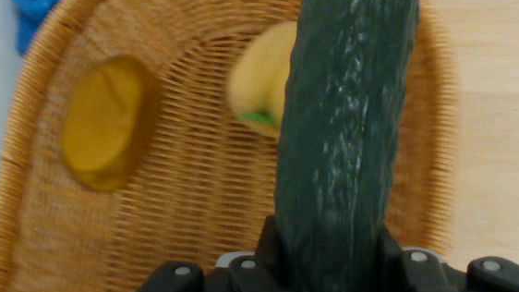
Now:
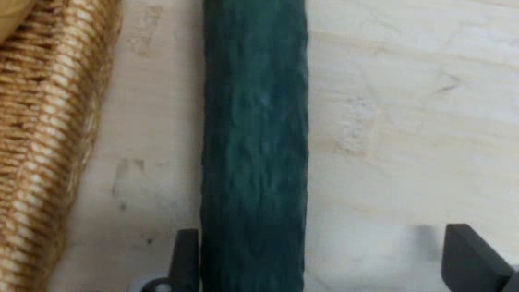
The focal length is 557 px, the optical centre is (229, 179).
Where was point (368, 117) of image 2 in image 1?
out of view
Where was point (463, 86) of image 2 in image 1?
out of view
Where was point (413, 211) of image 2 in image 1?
out of view
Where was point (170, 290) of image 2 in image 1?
on the gripper
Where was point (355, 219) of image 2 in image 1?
out of view
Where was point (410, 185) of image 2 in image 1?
out of view
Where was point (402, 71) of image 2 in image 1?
out of view
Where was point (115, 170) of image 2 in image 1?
hidden
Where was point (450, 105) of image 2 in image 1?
out of view
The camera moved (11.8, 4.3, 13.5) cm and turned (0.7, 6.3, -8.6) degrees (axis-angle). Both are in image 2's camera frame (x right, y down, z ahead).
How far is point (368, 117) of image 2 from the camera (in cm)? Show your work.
Match in image 1: out of view, so can't triangulate
Estimated depth ≈ 21.3 cm
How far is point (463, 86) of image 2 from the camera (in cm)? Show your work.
Match in image 1: out of view, so can't triangulate
Estimated depth ≈ 21.2 cm
